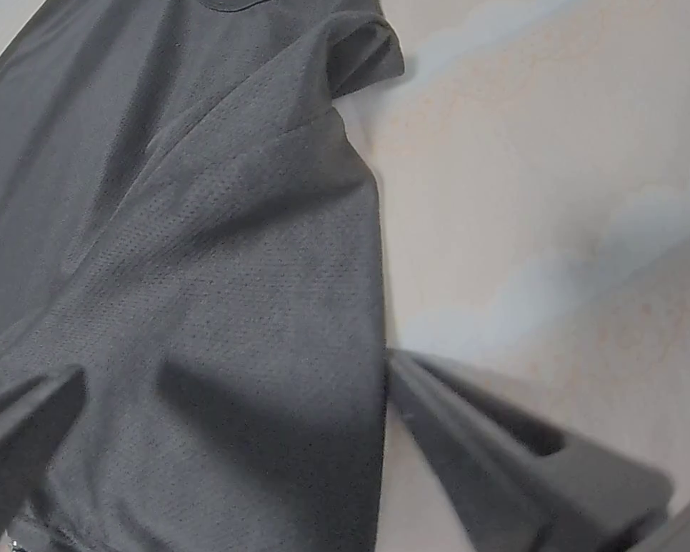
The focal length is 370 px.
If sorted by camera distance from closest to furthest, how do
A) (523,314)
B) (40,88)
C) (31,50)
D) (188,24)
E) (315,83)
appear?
(523,314) < (315,83) < (188,24) < (40,88) < (31,50)

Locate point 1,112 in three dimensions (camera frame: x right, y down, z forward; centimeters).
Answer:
(-30.2, -13.4, 21.0)

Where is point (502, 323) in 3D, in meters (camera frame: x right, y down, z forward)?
(0.037, 0.012, 0.090)

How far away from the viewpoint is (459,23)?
10.9 cm

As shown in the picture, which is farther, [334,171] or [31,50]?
[31,50]

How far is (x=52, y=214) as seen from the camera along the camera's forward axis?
14.8 centimetres

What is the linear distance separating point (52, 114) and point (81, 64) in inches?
1.61

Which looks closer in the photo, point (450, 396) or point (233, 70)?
point (450, 396)

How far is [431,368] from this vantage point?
97 mm

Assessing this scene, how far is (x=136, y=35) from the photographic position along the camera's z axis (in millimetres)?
160

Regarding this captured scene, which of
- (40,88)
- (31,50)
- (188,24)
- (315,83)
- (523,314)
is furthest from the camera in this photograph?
(31,50)

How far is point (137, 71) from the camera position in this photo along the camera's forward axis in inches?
5.82

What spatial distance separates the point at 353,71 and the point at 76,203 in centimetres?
13.8

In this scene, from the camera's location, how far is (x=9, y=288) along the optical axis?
0.17 m

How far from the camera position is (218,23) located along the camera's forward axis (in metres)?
0.14

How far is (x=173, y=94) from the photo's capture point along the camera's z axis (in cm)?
13.8

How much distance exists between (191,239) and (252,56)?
78 mm

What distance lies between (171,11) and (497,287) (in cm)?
20.0

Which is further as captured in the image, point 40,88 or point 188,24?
point 40,88

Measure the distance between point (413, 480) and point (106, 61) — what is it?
248mm

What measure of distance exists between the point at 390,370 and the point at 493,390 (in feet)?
0.09

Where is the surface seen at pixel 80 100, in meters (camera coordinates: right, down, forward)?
(-0.154, -0.100, 0.163)

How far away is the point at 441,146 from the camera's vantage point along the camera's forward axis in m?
0.10
